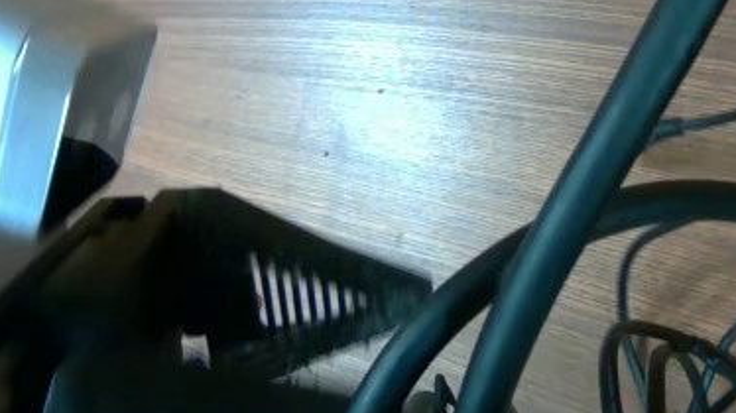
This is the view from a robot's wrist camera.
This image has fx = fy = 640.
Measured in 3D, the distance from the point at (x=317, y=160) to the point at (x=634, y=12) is 9 in.
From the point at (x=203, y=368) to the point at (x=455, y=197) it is 11 in.
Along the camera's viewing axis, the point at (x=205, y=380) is 5 in out.
